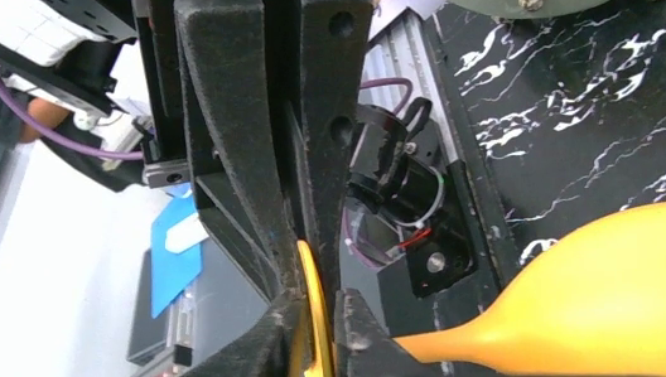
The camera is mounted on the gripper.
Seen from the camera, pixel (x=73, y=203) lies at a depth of 2.420 meters.
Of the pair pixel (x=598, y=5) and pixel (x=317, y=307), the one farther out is pixel (x=598, y=5).
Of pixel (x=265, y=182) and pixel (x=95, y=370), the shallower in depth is pixel (x=265, y=182).
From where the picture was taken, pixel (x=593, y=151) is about 0.437 meters away.
